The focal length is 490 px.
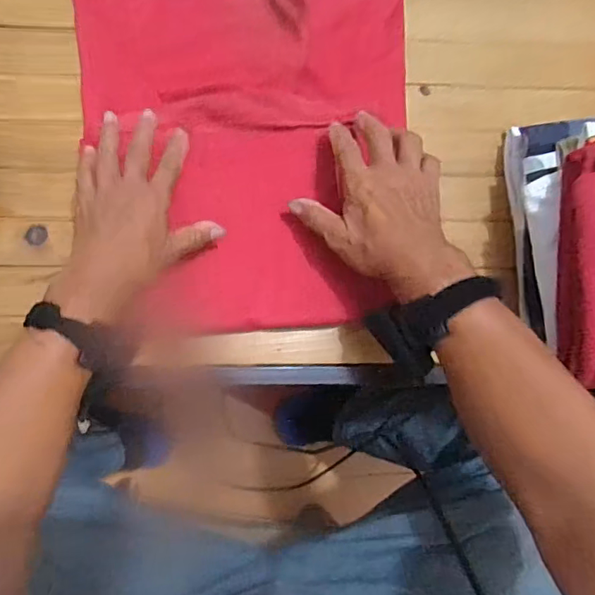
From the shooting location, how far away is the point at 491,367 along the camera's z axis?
1.217 feet

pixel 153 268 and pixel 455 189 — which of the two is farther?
pixel 455 189

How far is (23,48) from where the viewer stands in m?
0.490

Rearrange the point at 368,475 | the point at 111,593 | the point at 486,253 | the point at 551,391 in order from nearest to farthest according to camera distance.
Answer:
1. the point at 551,391
2. the point at 111,593
3. the point at 486,253
4. the point at 368,475

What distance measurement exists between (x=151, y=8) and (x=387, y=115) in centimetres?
27.5

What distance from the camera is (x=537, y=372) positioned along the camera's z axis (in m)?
0.363

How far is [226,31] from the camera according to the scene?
0.534 m

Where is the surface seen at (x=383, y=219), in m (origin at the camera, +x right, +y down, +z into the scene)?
(0.068, -0.064, 0.444)

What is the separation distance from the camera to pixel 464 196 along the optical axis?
59.2cm

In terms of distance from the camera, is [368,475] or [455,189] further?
[368,475]

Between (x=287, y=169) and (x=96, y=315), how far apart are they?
0.887 feet

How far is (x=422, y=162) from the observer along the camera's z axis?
0.491 meters

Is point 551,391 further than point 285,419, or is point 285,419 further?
point 285,419

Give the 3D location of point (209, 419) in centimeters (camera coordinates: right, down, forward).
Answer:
(-16.9, 22.9, 88.7)

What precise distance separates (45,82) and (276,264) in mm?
304

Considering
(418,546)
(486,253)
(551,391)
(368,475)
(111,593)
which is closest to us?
(551,391)

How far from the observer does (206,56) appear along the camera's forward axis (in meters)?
0.525

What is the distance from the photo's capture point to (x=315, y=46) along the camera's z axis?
1.793ft

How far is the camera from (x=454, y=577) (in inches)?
17.97

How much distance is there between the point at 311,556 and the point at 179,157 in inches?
15.53

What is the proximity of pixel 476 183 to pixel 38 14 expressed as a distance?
50.2 cm

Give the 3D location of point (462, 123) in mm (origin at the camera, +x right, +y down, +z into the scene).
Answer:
(174, -188, 601)

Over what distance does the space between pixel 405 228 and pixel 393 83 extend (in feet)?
0.716
